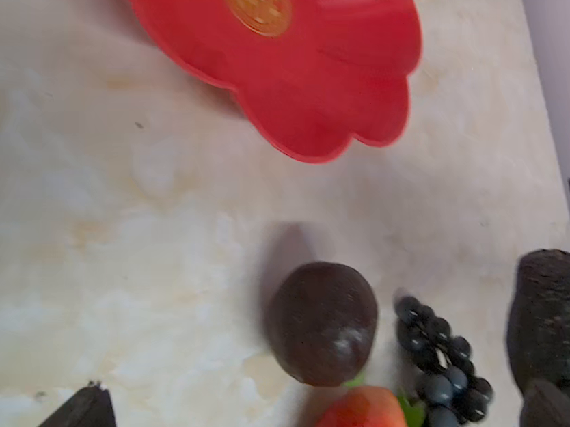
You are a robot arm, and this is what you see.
Query: Can you estimate how wide the dark wrinkled fruit seen at (320,323) actually is in metres? Digits only.
Result: 0.057
Query: I want to know how far the dark wrinkled fruit seen at (320,323) is from the camera. In metres, please. Digits only.
Result: 0.231
Query: What's the depth to the red flower-shaped fruit bowl seen at (292,27) in metres? Digits only.
Result: 0.336
